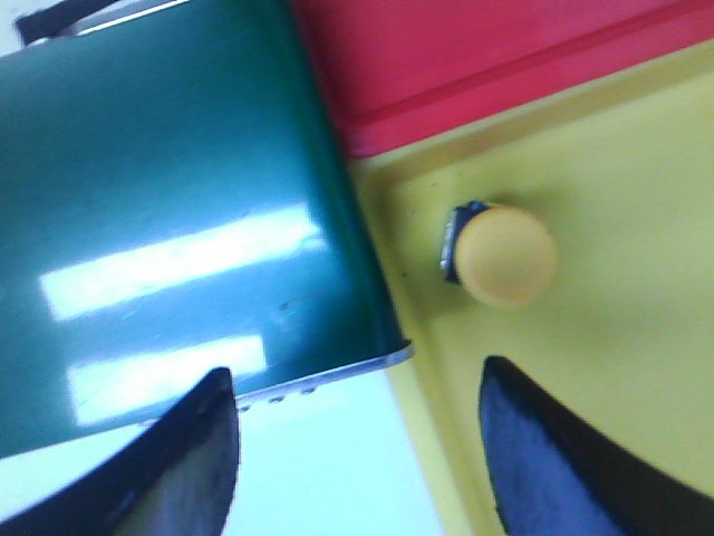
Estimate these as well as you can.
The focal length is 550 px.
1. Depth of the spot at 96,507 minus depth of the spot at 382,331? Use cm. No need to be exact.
Around -15 centimetres
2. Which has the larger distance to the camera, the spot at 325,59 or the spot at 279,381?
The spot at 325,59
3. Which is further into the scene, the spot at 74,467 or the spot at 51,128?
The spot at 74,467
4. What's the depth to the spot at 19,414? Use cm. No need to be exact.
Around 22 centimetres
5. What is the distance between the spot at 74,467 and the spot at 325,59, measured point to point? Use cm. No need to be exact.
Around 25 centimetres
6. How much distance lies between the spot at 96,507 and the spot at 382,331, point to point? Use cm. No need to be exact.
Around 15 centimetres
